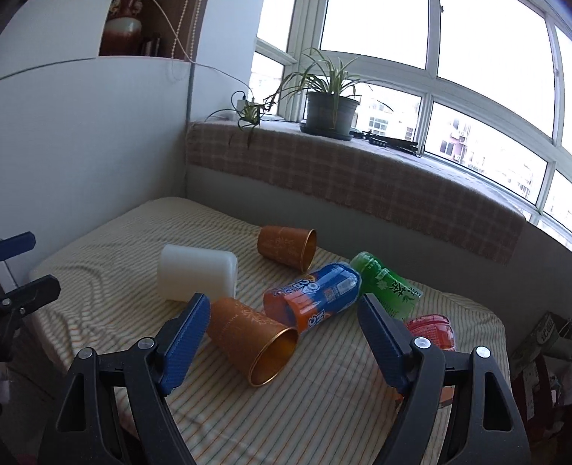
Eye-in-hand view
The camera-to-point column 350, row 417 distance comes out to 173 millimetres.
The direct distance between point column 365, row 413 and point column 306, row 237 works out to 251 millimetres.
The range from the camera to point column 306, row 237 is 343 millimetres.
